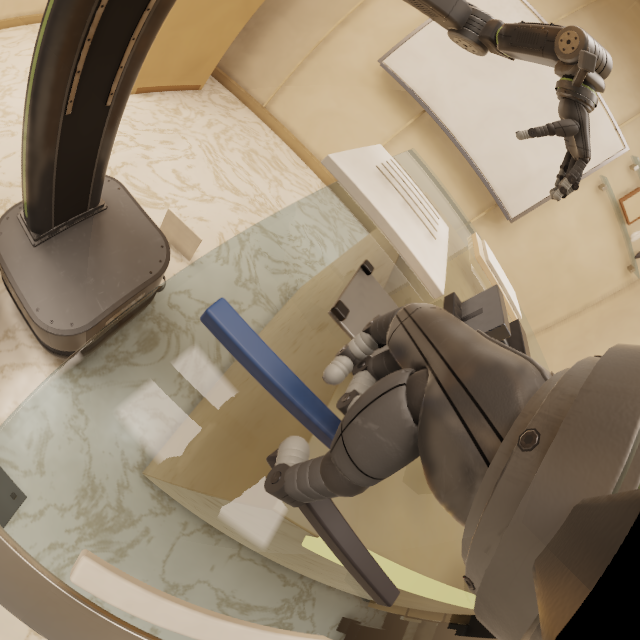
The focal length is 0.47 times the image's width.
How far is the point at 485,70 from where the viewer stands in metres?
1.139

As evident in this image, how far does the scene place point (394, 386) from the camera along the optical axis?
3.00 inches

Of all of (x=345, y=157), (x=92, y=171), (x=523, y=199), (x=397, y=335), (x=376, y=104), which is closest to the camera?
(x=397, y=335)

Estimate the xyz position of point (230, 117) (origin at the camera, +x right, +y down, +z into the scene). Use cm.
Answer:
(-62.0, -140.2, 167.5)

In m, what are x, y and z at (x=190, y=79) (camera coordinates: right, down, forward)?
(-0.871, -1.617, 1.414)

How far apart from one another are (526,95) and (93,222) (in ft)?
7.191

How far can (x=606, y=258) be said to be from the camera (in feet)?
4.762

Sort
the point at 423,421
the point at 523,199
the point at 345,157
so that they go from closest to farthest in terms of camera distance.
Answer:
the point at 423,421 < the point at 345,157 < the point at 523,199

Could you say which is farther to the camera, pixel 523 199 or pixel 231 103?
pixel 231 103

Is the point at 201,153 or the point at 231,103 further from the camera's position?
the point at 231,103

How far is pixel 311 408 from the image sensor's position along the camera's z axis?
0.151 metres

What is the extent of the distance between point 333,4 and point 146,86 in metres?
1.367

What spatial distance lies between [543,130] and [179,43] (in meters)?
1.891

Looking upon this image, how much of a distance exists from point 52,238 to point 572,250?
8.931 feet

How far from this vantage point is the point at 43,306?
458mm

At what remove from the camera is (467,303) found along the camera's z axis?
0.355 metres

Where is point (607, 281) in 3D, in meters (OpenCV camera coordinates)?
(2.211, -0.296, 1.525)

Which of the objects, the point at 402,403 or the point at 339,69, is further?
the point at 339,69

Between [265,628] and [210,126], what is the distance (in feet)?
6.721

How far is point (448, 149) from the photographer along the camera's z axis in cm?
162.0

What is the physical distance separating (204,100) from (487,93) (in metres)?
1.846

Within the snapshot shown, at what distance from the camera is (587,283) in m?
1.626

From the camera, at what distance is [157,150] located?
114.9cm
